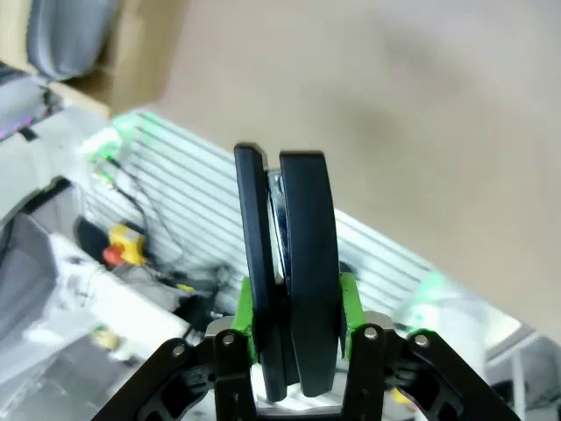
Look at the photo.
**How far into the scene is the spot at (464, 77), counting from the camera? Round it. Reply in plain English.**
From the viewpoint of this photo, the spot at (464, 77) is 22 centimeters away.

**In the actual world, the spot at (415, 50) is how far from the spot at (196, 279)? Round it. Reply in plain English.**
The actual distance between the spot at (415, 50) and the spot at (196, 279) is close to 61 centimeters.

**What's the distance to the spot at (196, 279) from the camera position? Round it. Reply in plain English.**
Relative to the camera, the spot at (196, 279) sits at a depth of 68 centimeters.

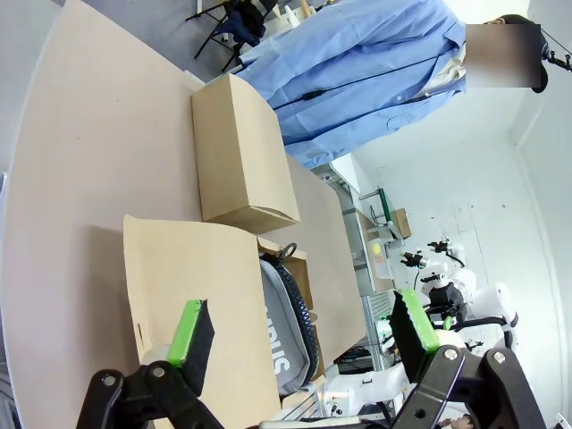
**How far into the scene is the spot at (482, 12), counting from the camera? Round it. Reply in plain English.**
From the viewpoint of this photo, the spot at (482, 12) is 201 centimeters away.

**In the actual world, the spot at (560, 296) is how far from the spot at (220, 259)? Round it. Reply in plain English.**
The actual distance between the spot at (560, 296) and the spot at (220, 259) is close to 379 centimeters.

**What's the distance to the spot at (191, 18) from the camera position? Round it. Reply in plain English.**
Relative to the camera, the spot at (191, 18) sits at a depth of 202 centimeters.

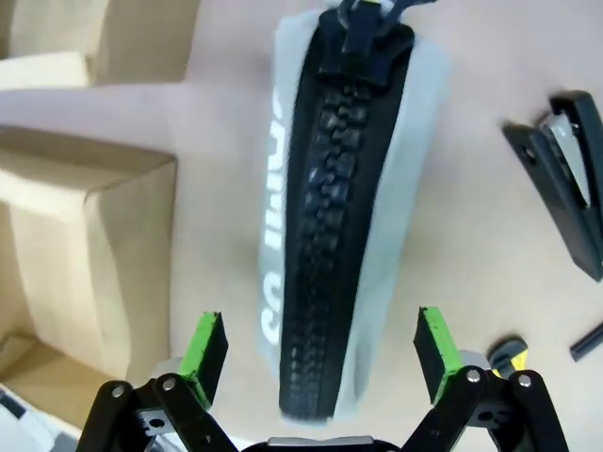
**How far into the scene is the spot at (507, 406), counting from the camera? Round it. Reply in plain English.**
From the viewpoint of this photo, the spot at (507, 406) is 8 centimeters away.

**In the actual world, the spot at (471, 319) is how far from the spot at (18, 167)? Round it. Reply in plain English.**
The actual distance between the spot at (471, 319) and the spot at (18, 167) is close to 31 centimeters.

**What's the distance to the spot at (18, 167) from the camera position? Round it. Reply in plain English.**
Relative to the camera, the spot at (18, 167) sits at a depth of 15 centimeters.

